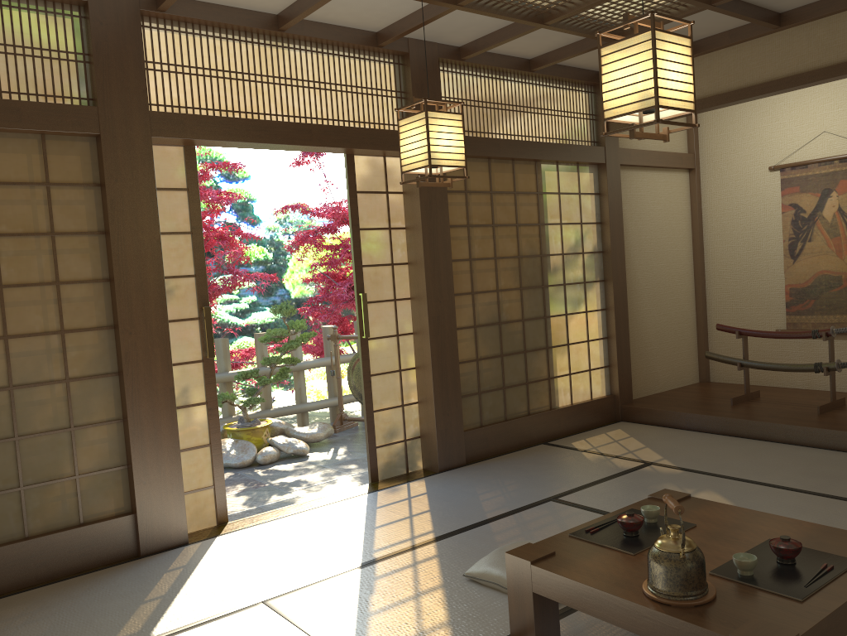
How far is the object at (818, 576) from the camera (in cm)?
230.7
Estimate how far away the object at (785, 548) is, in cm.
243.7
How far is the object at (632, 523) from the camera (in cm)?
277.9
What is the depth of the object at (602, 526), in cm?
289.8
